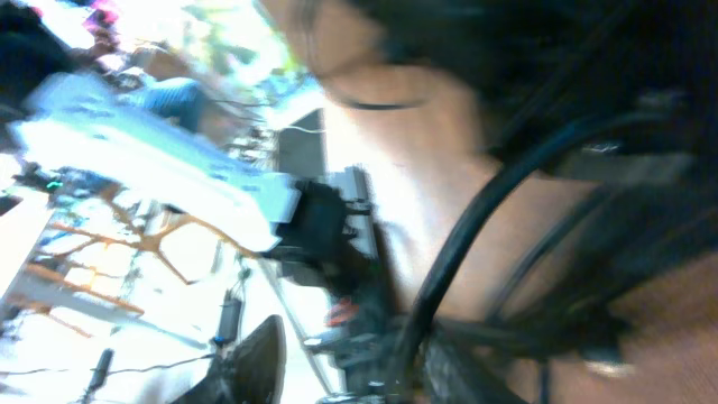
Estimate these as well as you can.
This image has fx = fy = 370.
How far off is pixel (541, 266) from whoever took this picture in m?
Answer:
It's 0.36 m away.
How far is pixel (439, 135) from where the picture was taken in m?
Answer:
Depth: 0.54 m.
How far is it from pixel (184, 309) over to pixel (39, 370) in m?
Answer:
Somewhere around 0.87 m.
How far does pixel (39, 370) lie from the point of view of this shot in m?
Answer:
1.91 m from the camera.
